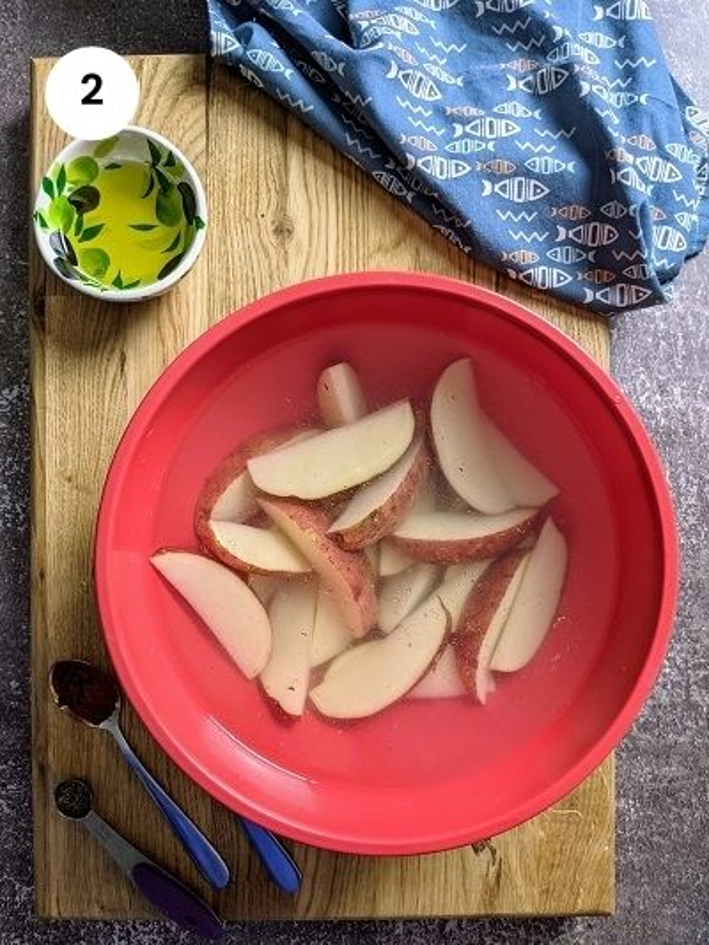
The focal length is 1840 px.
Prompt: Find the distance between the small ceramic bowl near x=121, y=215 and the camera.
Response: 91.3 centimeters

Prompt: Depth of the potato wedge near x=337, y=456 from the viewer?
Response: 86.7 centimeters

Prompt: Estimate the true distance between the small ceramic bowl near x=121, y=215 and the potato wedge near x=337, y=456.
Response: 16.7 centimeters

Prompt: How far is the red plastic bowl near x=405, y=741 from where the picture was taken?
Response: 86.8 centimeters

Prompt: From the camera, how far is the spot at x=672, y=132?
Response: 91.7 centimeters

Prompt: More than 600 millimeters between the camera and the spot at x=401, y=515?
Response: yes

